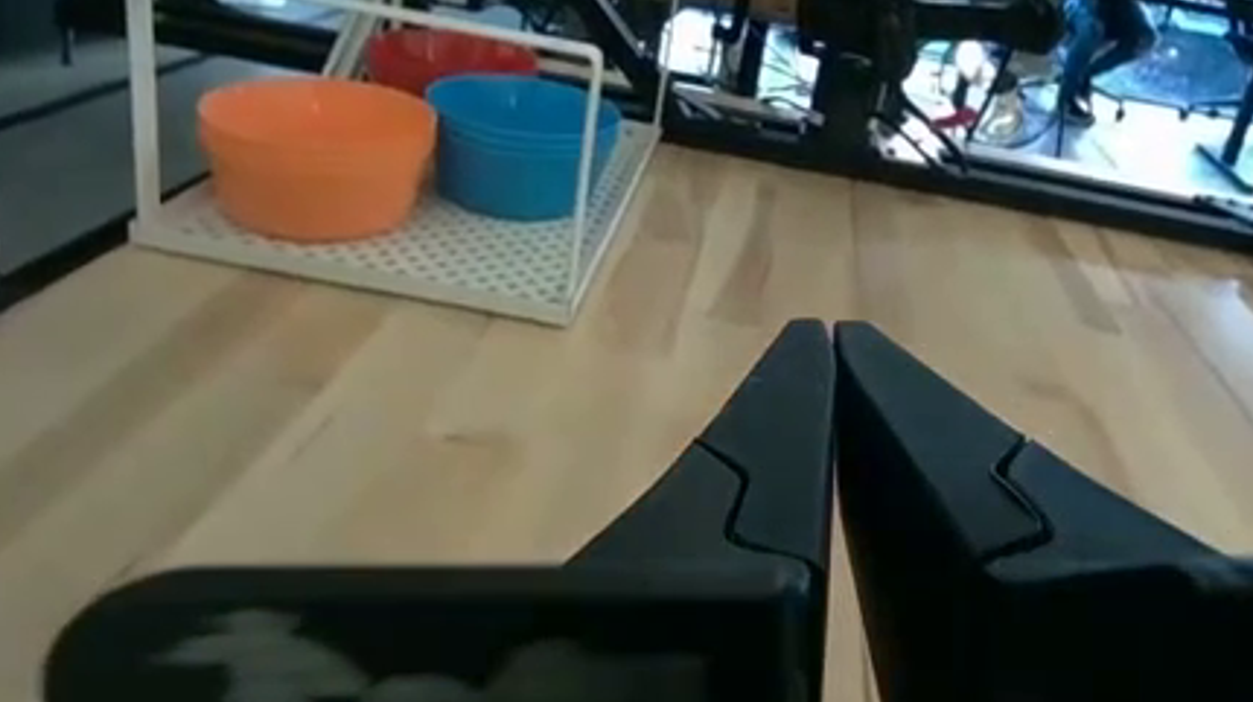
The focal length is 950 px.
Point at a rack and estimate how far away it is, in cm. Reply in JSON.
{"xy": [470, 260], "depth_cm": 50.9}
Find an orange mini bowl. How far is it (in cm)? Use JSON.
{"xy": [316, 144], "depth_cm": 53.3}
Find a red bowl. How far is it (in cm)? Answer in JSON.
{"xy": [412, 56], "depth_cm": 67.8}
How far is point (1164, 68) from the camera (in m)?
4.80
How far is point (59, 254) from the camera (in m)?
0.44
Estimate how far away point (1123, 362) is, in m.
0.55
